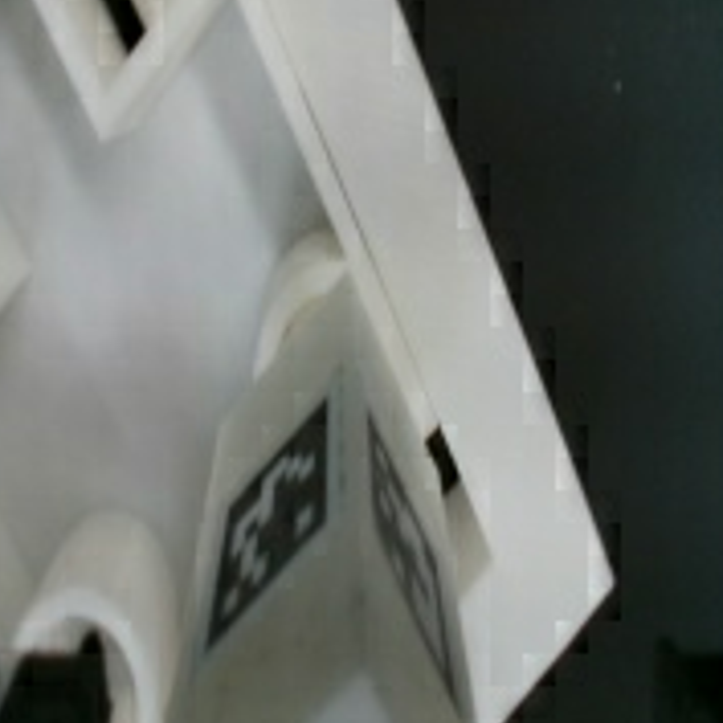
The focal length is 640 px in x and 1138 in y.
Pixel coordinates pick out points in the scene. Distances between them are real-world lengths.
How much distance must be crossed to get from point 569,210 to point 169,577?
0.379 ft

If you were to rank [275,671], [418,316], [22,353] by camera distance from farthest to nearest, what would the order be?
[22,353], [418,316], [275,671]

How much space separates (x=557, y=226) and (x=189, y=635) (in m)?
0.112

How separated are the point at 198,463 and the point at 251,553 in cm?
8.1

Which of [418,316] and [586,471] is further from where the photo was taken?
[586,471]

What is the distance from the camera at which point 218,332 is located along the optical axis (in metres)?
0.161

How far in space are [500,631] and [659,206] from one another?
74 mm

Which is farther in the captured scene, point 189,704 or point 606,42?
point 606,42

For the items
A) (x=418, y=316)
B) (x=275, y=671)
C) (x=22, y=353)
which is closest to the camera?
(x=275, y=671)

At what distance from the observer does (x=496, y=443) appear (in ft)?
0.457

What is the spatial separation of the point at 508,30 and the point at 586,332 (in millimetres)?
48

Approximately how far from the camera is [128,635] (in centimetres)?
14.6

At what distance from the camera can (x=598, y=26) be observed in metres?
0.158

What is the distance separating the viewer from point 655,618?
0.600 feet

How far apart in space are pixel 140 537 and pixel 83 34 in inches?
2.86

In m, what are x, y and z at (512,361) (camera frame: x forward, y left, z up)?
(0.137, -0.032, 0.000)

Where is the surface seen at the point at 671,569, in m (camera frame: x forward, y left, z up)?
(0.181, -0.085, -0.032)

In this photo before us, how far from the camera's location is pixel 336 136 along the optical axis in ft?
0.420

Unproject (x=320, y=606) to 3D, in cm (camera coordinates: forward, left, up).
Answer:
(7.1, 0.5, -1.5)

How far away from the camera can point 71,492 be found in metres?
0.164

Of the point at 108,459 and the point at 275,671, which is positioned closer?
the point at 275,671

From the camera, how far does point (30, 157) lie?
15.1 cm

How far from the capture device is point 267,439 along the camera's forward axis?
10.6cm
